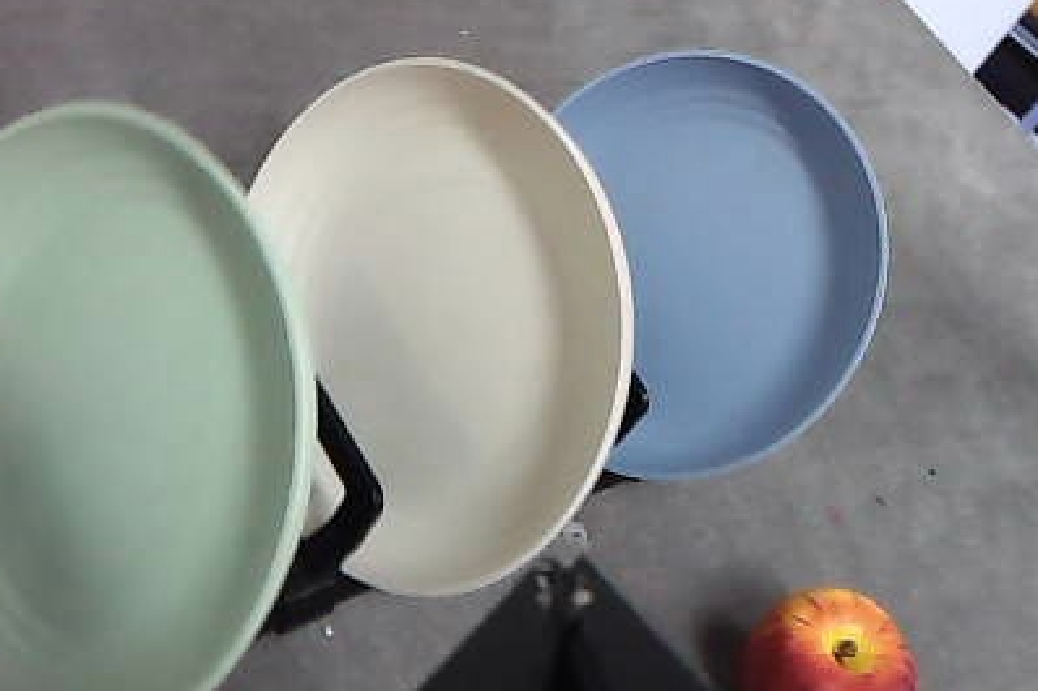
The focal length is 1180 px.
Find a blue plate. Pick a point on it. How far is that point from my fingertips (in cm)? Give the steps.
Where the fingertips would meet: at (560, 600), depth: about 13.3 cm
Blue plate: at (741, 189), depth: about 55.0 cm
Forward = object depth - fingertip depth = 55.0 - 13.3 = 41.7 cm
Right of the fingertips: about 8.4 cm
Down from the fingertips: about -10.7 cm
Distance = sqrt(forward^2 + right^2 + down^2) = sqrt(41.7^2 + 8.4^2 + (-10.7)^2) = 43.9 cm
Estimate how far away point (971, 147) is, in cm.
93.0
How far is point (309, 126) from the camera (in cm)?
46.7
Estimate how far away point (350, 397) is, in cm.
48.7
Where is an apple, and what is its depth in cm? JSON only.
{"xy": [830, 674], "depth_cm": 49.5}
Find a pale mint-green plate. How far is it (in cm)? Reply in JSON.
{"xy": [92, 361], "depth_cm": 40.1}
